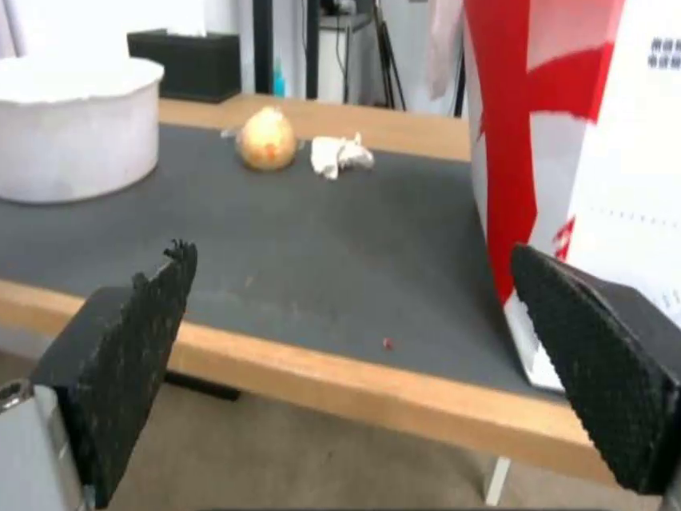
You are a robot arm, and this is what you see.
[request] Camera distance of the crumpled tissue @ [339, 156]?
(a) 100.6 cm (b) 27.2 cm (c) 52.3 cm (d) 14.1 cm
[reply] c
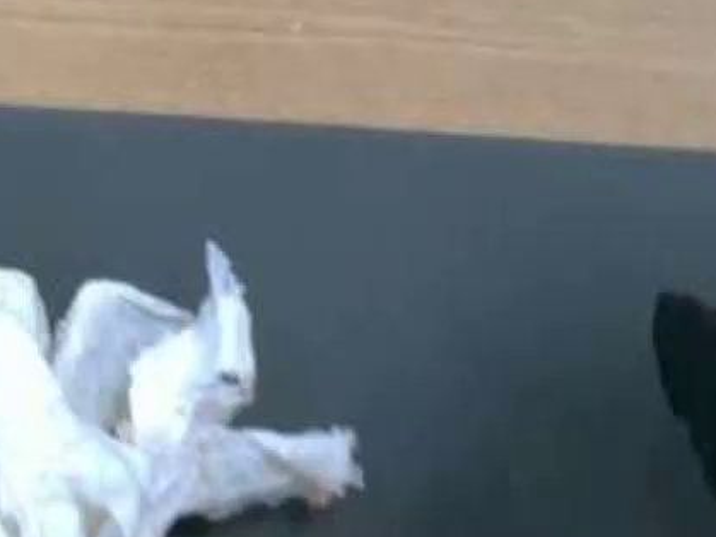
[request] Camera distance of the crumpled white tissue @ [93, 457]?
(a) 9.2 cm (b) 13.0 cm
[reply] b
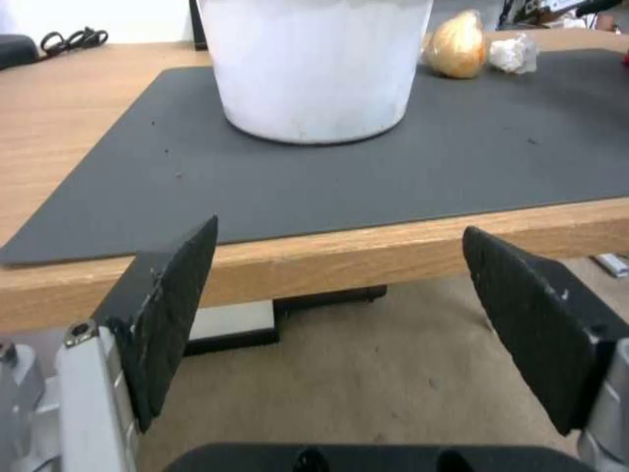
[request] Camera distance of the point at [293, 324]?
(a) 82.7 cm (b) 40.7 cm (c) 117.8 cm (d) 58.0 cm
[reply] c
